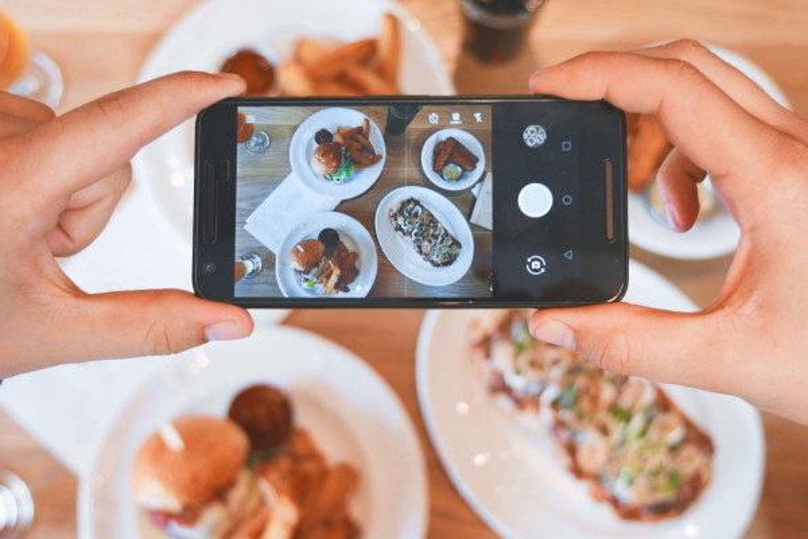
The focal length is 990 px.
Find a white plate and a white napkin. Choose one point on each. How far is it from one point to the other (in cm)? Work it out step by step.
White plate: pixel (268, 31), depth: about 77.5 cm
White napkin: pixel (104, 384), depth: about 75.8 cm
Difference in the image plane: about 29.9 cm
Depth difference = 77.5 - 75.8 = 1.7 cm
Total distance = sqrt(difference in the image plane^2 + depth difference^2) = sqrt(29.9^2 + 1.7^2) = 29.9 cm
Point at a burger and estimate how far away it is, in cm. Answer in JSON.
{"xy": [197, 488], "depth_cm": 70.2}
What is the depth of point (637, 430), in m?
0.757
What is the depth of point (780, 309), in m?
0.540
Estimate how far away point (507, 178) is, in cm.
57.5
